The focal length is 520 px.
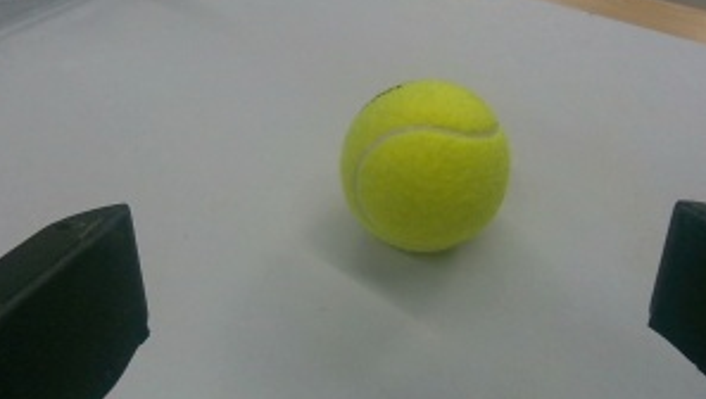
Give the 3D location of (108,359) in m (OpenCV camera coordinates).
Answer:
(-0.036, 0.024, 0.075)

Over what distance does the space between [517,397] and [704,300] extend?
0.357 feet

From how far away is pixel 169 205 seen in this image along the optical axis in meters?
0.24

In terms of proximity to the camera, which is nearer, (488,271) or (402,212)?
(402,212)

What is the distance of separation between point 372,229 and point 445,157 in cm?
4.1

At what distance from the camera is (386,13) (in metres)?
0.37

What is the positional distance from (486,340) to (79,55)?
302mm

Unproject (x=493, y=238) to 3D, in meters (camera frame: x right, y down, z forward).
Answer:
(0.061, 0.017, 0.223)

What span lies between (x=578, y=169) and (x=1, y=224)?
0.27 metres

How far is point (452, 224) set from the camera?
183mm

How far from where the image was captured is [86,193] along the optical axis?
0.25 m

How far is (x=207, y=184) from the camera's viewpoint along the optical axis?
9.82 inches

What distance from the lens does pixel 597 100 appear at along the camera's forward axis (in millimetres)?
293

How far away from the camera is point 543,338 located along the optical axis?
18.8 cm

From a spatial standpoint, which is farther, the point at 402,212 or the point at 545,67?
the point at 545,67

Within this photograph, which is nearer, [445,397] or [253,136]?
[445,397]

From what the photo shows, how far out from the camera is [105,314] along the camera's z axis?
75 mm

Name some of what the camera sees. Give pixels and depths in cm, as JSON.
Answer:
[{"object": "ball", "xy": [426, 165], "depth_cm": 17.5}]
